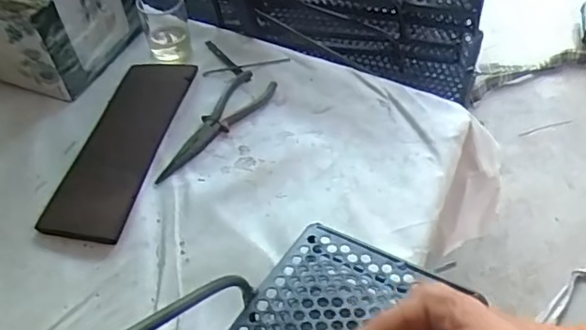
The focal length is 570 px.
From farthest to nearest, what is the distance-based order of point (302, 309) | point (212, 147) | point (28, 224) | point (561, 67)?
point (561, 67)
point (212, 147)
point (28, 224)
point (302, 309)

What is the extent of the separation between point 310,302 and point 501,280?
838mm

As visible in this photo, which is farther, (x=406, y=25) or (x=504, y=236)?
(x=504, y=236)

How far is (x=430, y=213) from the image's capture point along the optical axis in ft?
1.843

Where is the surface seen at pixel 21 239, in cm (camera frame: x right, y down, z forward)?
(-26.2, 7.2, 55.0)

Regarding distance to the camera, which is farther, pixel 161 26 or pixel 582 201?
pixel 582 201

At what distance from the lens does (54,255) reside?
540mm

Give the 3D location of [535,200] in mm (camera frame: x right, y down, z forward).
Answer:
(541, 78, 1269)

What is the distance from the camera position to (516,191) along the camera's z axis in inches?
50.20

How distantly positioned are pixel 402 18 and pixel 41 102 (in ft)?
1.544

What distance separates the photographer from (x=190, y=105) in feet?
2.198

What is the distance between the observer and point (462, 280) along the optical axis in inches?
45.43

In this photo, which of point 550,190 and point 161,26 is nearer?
point 161,26

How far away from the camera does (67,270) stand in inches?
20.75

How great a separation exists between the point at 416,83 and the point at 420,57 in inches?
3.13

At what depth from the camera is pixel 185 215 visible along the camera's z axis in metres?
0.565

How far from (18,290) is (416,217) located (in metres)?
0.374

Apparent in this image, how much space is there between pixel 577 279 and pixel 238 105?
0.828 meters

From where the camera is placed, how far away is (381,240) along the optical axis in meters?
0.536

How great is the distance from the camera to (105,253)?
537mm

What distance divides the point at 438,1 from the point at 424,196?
27.5cm

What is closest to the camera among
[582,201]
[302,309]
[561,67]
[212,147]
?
[302,309]

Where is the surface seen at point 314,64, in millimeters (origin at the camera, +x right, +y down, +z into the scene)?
(28, -127, 720)
